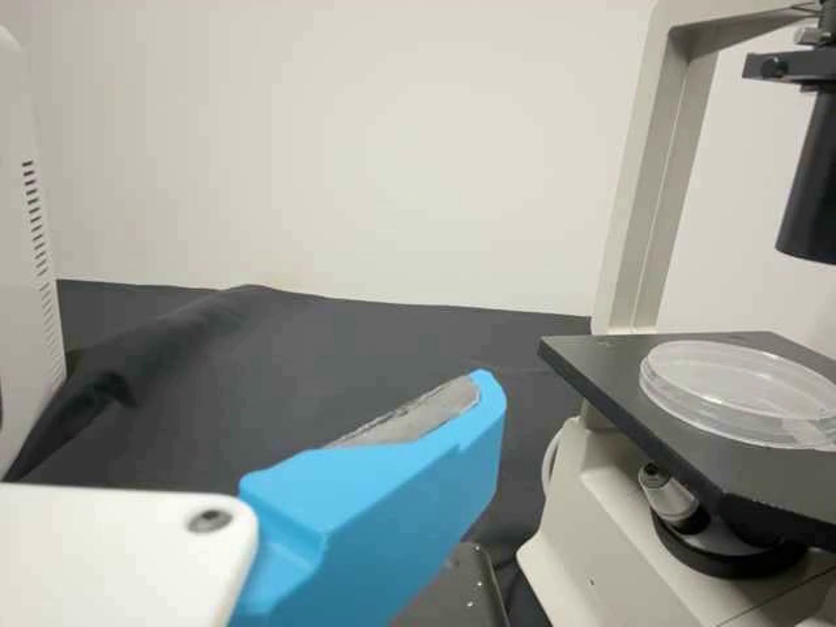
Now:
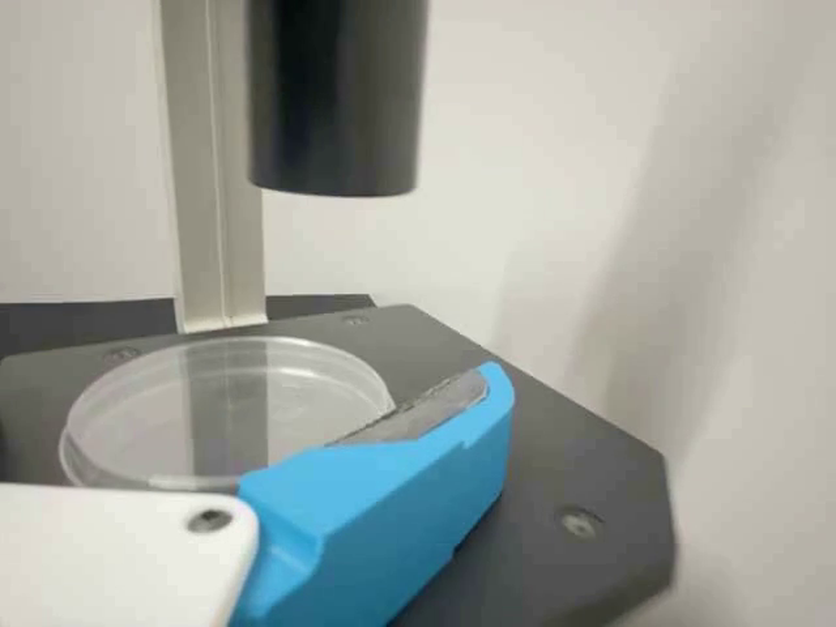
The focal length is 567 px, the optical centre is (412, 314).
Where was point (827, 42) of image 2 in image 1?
out of view
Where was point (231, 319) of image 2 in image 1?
[636, 329]
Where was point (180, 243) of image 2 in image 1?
[618, 275]
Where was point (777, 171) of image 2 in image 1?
out of view
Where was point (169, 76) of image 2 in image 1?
[641, 173]
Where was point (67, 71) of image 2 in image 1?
[427, 153]
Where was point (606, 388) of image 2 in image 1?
out of view
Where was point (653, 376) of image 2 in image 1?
out of view
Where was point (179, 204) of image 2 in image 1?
[624, 250]
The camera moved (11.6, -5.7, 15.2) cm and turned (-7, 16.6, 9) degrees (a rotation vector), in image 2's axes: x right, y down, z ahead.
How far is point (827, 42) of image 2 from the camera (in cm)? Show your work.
Match in image 1: out of view, so can't triangulate
Estimated depth: about 19.4 cm
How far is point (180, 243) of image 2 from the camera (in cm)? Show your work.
Match in image 1: (618, 275)
Lens distortion: small
With the camera's turn undone = (618, 275) rotated by (7, -16.6, -9) degrees = (434, 190)
Shift in x = 434 - 180 = 254 px
Pixels from centre = 434 - 412 = 22 px
Depth = (focal length * move right - pixels from centre * move ahead) / shift = (567 * 11.6 - 22 * 15.2) / 254 = (6577.2 - 334.4) / 254 = 6242.8 / 254 = 24.6 cm
